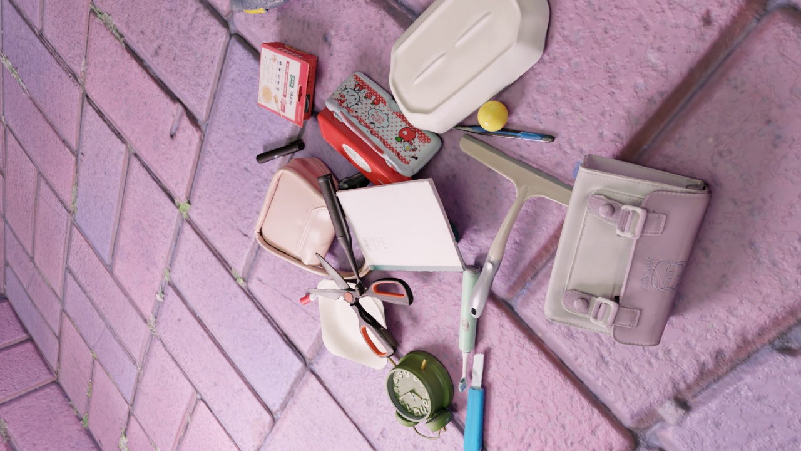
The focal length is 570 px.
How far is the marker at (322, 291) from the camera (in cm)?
112.9
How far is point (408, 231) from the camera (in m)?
0.883
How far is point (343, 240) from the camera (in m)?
0.947
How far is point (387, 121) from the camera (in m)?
0.863
